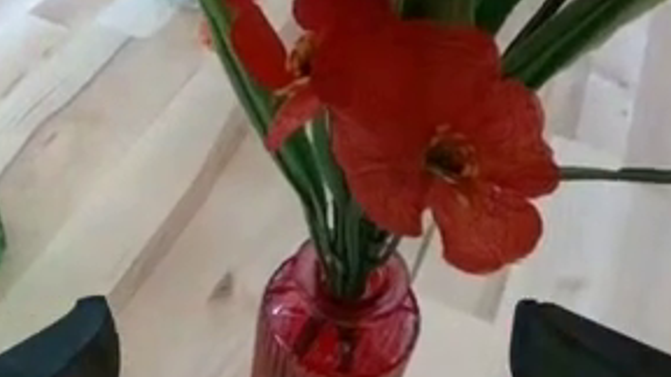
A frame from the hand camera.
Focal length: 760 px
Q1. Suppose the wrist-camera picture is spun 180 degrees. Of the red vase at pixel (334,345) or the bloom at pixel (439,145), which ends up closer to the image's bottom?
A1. the bloom

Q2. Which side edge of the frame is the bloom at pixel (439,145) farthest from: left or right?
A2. left

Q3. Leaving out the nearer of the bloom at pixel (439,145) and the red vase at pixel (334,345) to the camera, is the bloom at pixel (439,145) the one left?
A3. no

